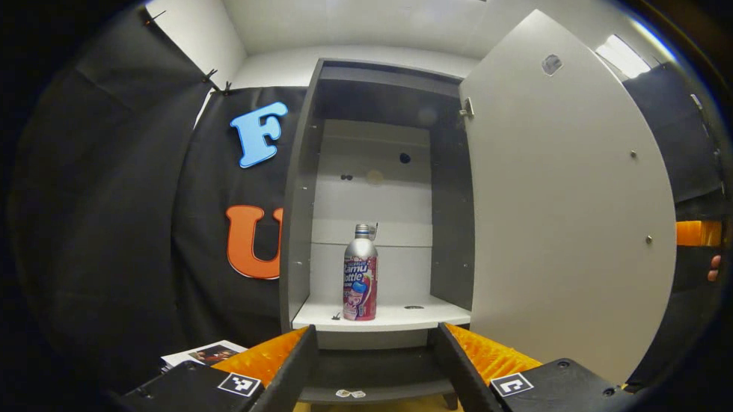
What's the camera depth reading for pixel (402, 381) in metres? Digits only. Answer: 0.397
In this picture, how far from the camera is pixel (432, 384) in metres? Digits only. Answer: 0.372
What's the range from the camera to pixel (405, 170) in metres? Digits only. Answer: 0.751
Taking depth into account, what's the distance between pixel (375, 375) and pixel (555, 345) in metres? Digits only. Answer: 0.419
